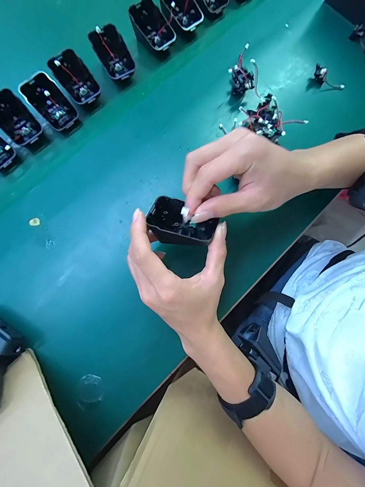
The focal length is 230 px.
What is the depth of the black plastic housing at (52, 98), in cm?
31.8
